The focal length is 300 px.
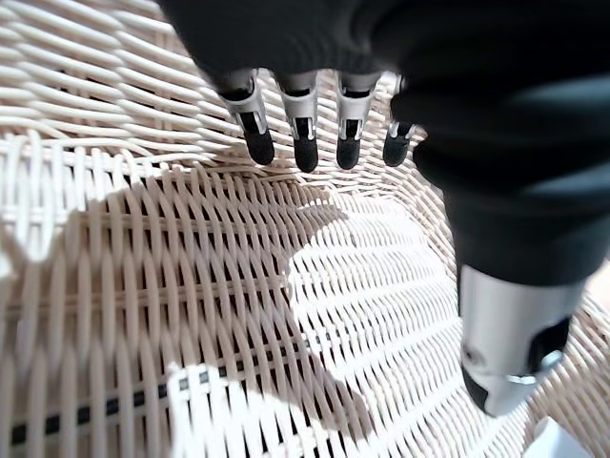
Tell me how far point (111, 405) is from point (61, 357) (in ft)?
0.06

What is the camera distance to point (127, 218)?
11.3cm

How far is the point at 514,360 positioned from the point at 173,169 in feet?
0.47

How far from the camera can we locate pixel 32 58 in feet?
0.32

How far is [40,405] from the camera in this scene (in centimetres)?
7.3

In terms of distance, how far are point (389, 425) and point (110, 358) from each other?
0.11 m

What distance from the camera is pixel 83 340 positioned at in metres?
0.09

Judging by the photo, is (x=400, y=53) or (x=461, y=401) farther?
(x=461, y=401)

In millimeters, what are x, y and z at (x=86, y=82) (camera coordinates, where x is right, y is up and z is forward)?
(-82, 59, 108)

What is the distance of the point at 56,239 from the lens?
0.10 meters

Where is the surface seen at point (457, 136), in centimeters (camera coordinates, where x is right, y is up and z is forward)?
(2.5, 1.9, 5.2)

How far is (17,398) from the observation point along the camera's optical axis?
73mm

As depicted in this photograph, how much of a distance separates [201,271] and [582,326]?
0.793 ft

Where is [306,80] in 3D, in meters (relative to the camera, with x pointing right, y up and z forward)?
(-0.002, 0.056, 0.102)

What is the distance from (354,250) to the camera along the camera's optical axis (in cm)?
18.4

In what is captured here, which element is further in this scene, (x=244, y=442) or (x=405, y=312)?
(x=405, y=312)

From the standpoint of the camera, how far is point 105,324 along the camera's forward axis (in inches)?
3.59

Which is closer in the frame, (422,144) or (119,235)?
(422,144)

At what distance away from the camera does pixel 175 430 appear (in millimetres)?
87

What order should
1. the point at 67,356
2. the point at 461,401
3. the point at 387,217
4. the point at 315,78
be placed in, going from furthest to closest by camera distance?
the point at 387,217 > the point at 461,401 > the point at 315,78 > the point at 67,356

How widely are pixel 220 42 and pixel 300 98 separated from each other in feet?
0.15

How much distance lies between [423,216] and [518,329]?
20.0 centimetres

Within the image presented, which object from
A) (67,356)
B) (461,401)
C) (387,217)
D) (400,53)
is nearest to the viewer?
(400,53)
